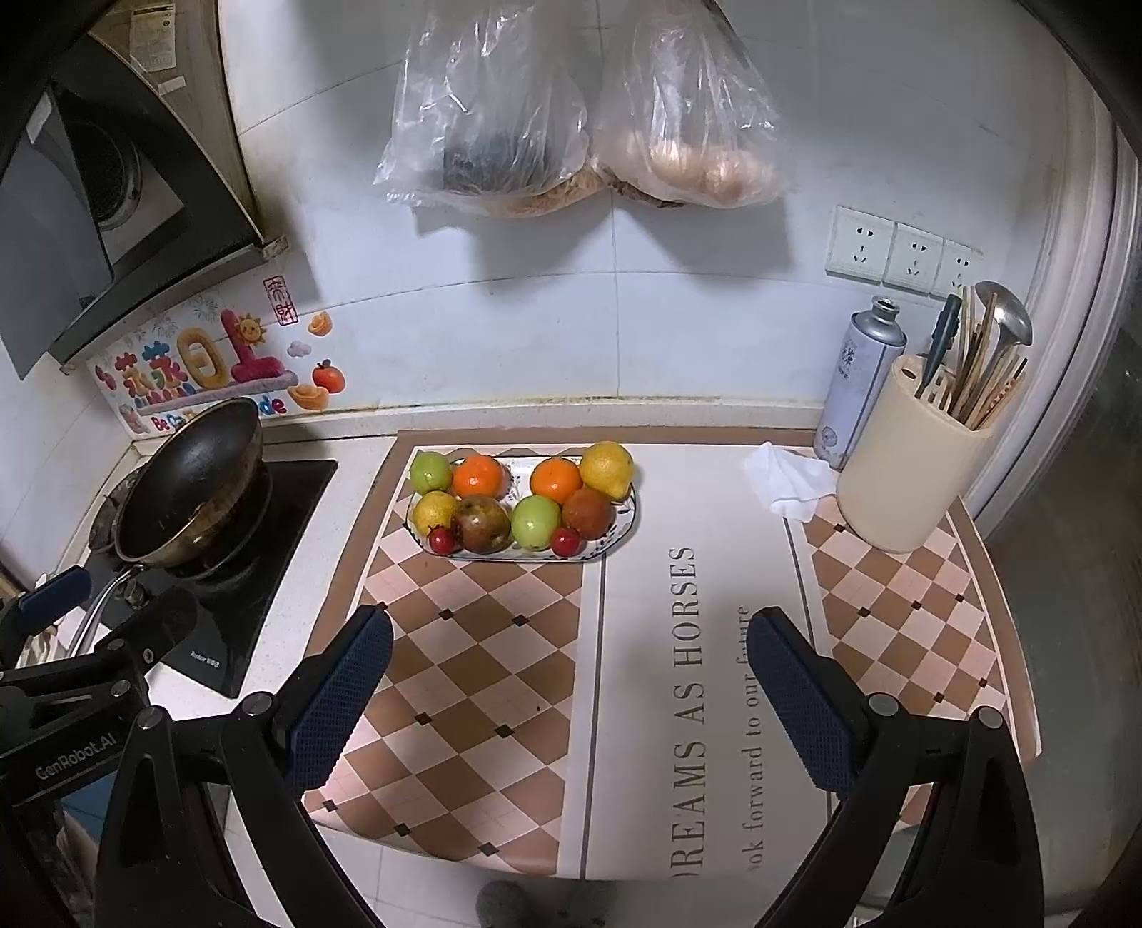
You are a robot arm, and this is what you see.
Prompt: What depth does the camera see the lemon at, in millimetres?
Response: 482

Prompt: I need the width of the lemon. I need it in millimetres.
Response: 62

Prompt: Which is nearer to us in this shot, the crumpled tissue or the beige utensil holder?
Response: beige utensil holder

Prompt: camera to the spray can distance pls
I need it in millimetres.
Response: 444

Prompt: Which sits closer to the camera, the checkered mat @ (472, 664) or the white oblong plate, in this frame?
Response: checkered mat

